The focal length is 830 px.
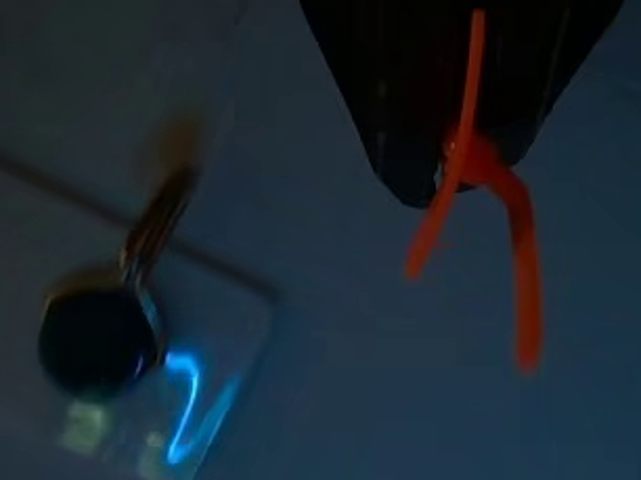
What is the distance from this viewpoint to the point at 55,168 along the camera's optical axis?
0.147 meters

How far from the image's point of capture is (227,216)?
0.151 metres

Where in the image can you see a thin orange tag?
(526, 273)

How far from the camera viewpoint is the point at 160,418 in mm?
159

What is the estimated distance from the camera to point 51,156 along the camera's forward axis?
147mm

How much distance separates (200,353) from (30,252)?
0.115 feet

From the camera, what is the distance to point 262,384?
6.28 inches

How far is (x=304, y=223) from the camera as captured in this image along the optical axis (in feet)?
0.499

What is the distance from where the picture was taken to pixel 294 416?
0.530 ft

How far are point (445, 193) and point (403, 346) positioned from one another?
0.076 metres

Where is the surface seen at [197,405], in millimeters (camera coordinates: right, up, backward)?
(-23, -32, -159)

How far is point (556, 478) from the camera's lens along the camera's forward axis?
0.169m

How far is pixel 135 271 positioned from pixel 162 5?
46 mm

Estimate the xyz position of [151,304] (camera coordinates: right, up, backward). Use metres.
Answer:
(-0.030, -0.012, -0.151)
